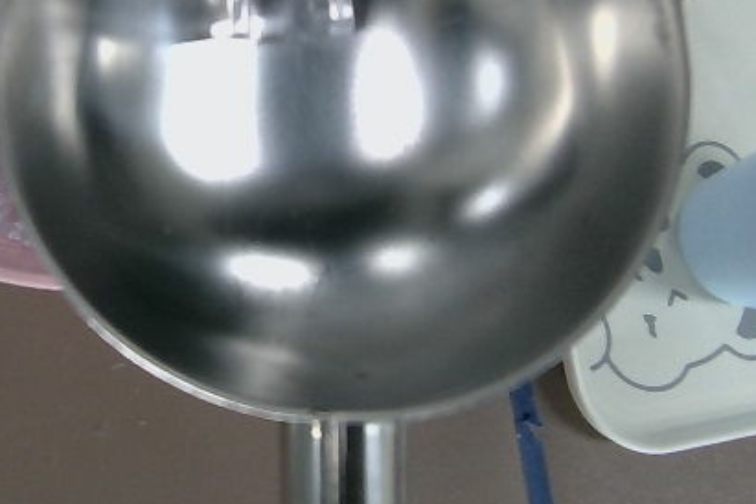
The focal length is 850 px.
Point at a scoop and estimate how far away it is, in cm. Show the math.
Pixel: (343, 234)
Edge pixels: (11, 178), (674, 178)
Span in the image = 674 − 11 = 663 px
Actual span ≈ 9.8 cm
Depth = focal length × actual span / span in the image = 850 × 9.8 / 663 = 12.6 cm
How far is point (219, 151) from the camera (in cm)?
14.4
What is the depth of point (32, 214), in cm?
12.5
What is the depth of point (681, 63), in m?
0.13
